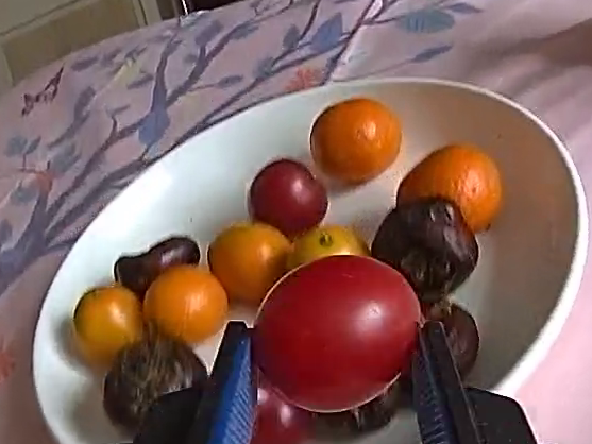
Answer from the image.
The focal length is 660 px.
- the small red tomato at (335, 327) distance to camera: 11 cm
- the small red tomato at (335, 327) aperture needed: 3 cm
